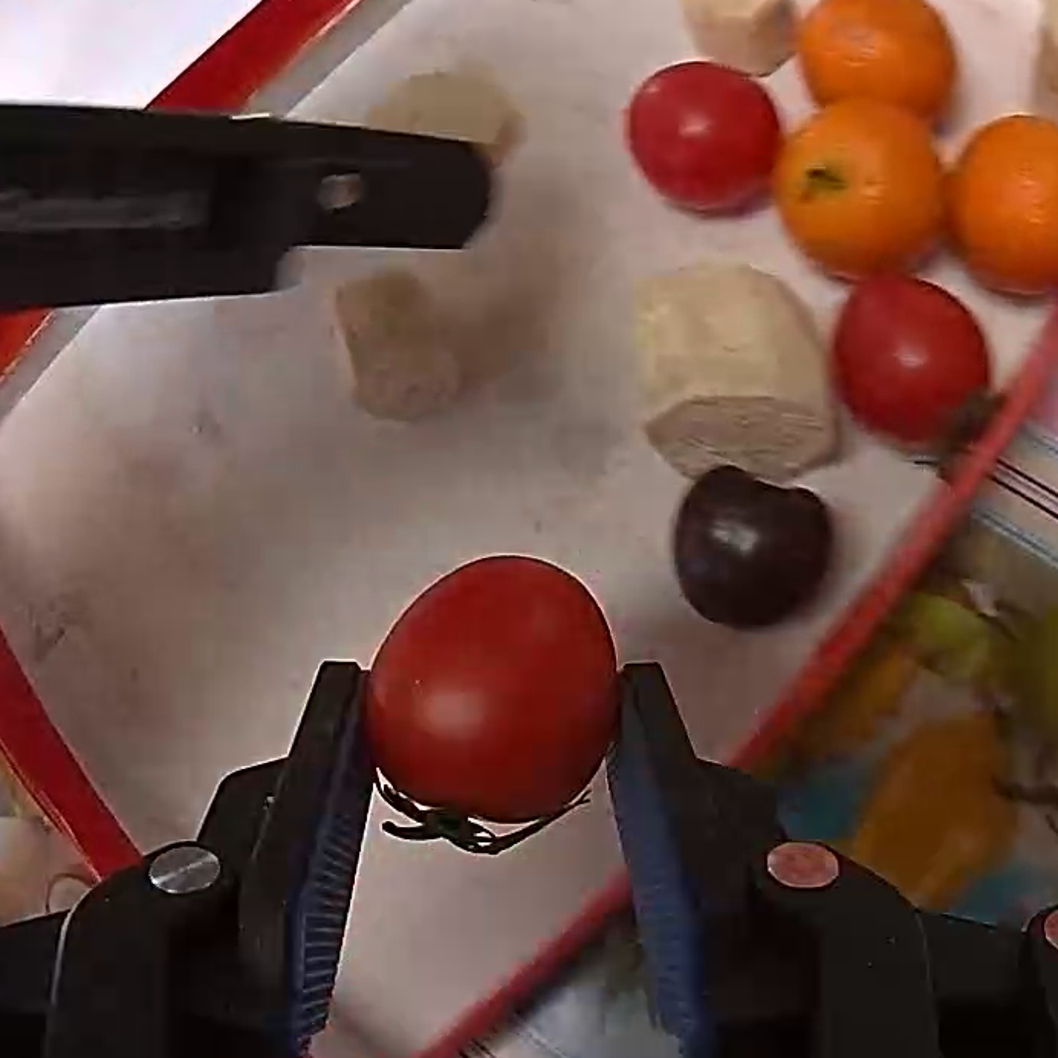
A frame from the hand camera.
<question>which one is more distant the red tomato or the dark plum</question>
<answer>The dark plum</answer>
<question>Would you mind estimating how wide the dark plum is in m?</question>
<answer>About 0.028 metres</answer>
